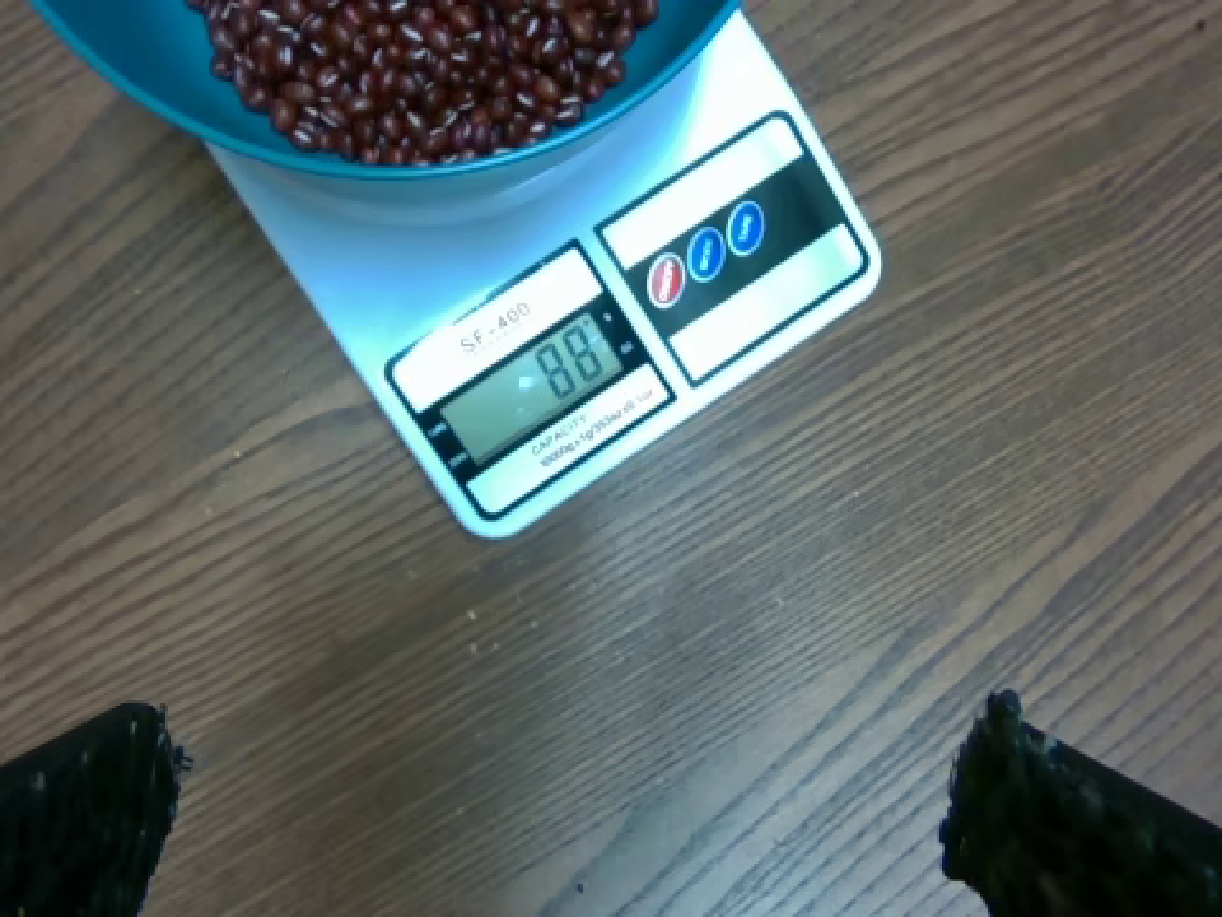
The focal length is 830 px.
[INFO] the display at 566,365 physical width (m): 0.02
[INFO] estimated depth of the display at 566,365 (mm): 246
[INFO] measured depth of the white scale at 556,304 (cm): 24
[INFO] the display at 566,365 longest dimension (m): 0.05
